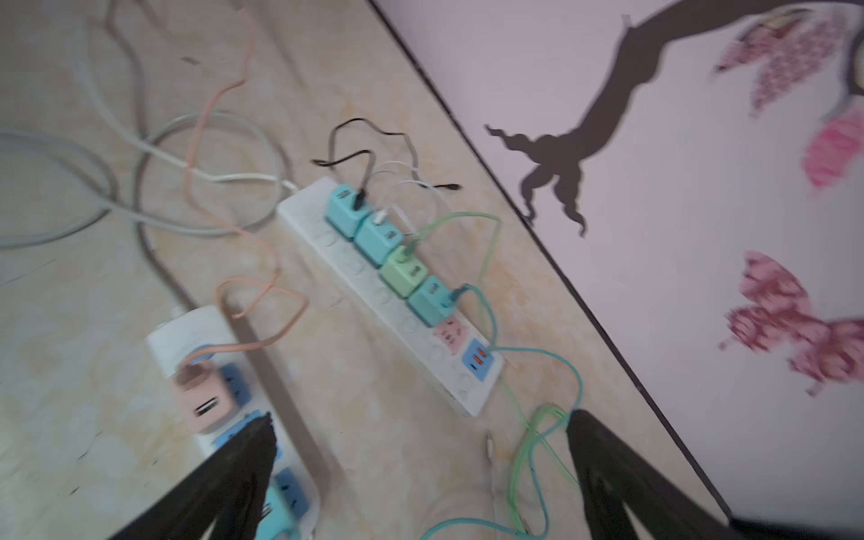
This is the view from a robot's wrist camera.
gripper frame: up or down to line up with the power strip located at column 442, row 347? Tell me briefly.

Move down.

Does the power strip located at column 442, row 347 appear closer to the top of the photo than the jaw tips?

Yes.

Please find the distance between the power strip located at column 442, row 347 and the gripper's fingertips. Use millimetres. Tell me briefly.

247 millimeters away.

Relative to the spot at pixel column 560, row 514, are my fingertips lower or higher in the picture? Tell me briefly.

In the picture, the fingertips appear higher than the spot at pixel column 560, row 514.

